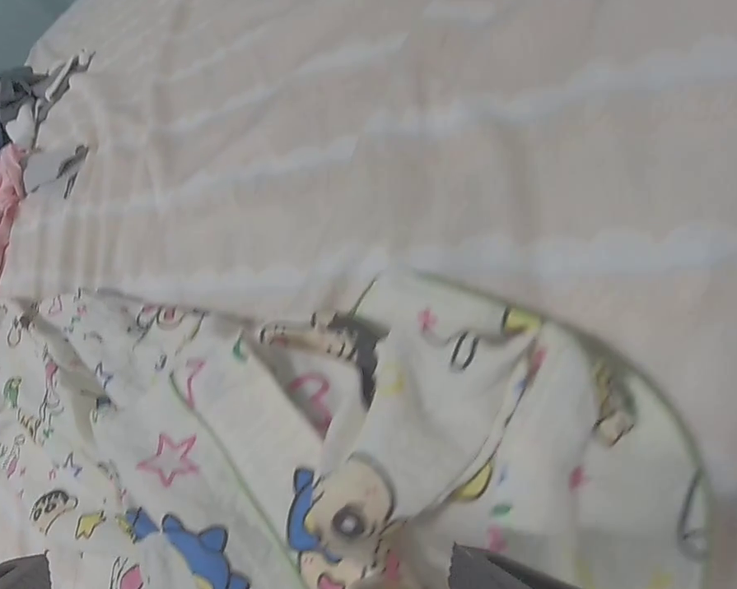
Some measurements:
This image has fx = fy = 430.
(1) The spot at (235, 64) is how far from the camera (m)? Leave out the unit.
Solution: 0.333
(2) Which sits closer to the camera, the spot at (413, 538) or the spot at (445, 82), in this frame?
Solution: spot at (413, 538)
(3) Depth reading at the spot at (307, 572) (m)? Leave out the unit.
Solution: 0.135
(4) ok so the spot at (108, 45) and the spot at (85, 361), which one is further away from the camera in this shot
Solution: spot at (108, 45)
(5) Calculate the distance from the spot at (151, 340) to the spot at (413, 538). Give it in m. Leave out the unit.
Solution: 0.172
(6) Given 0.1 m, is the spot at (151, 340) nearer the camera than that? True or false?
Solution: False
